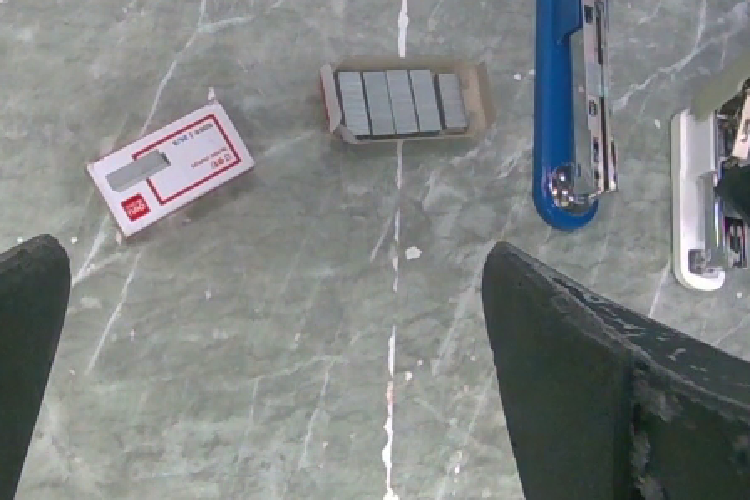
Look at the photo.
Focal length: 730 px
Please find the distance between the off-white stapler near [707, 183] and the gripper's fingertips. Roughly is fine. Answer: approx. 36 cm
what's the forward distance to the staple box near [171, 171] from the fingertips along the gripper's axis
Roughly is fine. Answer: approx. 13 cm
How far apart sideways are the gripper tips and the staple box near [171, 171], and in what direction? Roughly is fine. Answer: 5 cm to the left
